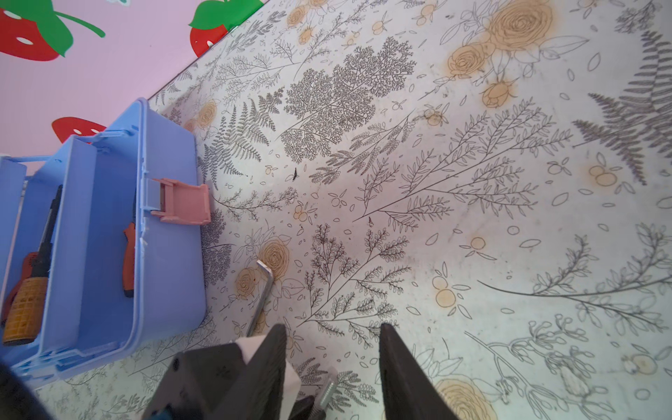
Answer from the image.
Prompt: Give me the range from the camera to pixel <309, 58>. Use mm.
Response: 275 mm

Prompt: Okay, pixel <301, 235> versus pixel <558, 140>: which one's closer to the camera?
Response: Pixel <558, 140>

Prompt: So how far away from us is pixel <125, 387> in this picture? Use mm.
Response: 299 mm

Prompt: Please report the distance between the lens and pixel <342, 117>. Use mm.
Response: 238 mm

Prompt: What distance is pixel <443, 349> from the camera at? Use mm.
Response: 161 mm

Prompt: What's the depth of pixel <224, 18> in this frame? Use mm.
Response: 378 mm

